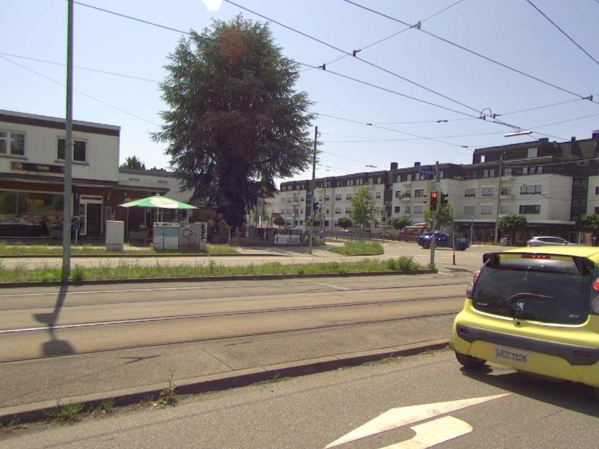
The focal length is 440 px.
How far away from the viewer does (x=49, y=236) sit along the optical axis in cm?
2173

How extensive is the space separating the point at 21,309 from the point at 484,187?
74.7 m

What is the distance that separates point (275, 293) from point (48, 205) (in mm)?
27023

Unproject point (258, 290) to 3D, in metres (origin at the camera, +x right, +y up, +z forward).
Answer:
(-0.95, -1.44, 9.84)

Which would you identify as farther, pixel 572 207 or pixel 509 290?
pixel 572 207

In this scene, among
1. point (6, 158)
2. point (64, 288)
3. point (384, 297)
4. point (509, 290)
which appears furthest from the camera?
point (6, 158)

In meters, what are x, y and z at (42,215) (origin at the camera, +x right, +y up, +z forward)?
(-15.57, 0.53, 25.22)

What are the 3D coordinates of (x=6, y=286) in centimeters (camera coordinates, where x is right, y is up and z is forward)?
(-597, -121, 839)

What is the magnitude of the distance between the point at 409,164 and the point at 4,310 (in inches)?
3126

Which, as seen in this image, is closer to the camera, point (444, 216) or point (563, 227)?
point (444, 216)

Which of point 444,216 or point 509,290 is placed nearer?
point 509,290

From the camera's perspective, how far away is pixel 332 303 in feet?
28.8

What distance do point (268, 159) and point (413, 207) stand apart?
160 ft

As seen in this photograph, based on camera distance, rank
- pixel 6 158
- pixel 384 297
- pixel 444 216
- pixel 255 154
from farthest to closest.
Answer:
pixel 444 216 > pixel 255 154 > pixel 6 158 > pixel 384 297

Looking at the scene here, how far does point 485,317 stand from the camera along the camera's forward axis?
4.90 m

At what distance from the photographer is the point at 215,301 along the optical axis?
26.9 ft

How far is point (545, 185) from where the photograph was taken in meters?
66.1

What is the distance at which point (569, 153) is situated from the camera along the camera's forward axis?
69615mm

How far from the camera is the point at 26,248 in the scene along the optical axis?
715 inches

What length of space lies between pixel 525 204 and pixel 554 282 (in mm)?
75571

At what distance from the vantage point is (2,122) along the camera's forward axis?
22739 millimetres

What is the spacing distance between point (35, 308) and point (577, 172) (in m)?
76.9

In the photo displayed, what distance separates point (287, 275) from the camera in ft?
42.4
